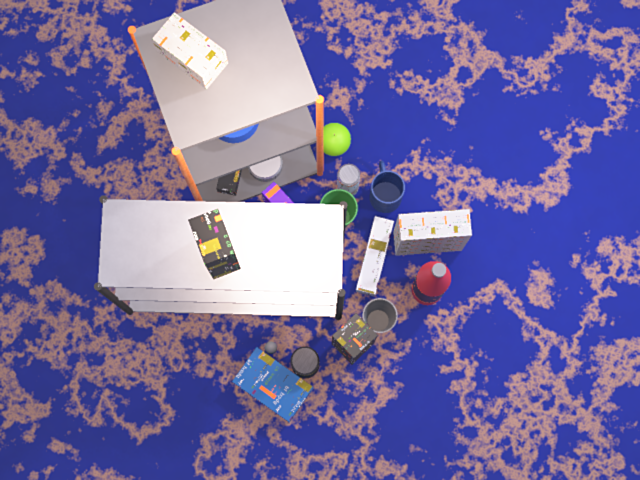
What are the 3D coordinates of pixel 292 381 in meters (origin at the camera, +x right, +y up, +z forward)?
(-0.064, -0.329, 2.760)

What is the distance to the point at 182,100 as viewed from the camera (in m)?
2.325

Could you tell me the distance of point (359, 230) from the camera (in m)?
2.891

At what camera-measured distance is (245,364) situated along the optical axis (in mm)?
2767

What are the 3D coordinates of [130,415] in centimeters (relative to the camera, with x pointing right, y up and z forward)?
(-44.8, -41.5, 280.9)

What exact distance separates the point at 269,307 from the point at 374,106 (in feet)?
1.854

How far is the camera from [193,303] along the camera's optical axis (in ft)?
9.345

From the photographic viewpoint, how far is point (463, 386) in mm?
2821

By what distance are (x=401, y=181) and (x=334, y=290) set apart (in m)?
0.473

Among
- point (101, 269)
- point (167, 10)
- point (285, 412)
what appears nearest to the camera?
point (101, 269)

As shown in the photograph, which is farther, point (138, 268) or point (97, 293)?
point (97, 293)

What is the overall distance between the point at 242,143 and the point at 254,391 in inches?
22.90

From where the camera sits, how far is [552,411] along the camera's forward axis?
110.63 inches

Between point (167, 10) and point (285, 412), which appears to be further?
point (167, 10)

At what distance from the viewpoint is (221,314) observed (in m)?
2.853

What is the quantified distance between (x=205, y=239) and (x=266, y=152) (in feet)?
1.319

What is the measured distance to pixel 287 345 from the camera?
2.839 meters
